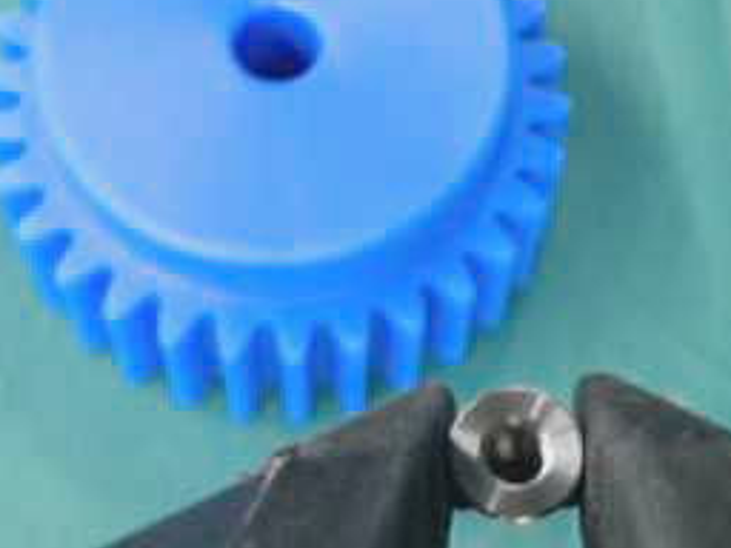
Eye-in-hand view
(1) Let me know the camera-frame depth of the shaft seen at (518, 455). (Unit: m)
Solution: 0.160 m
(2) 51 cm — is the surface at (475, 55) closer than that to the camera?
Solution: yep
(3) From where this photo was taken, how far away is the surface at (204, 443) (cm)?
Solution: 27.3 cm
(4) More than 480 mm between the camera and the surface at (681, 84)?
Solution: nope
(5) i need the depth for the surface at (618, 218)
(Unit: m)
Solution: 0.286 m
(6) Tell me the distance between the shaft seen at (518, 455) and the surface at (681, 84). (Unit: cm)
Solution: 14.8 cm
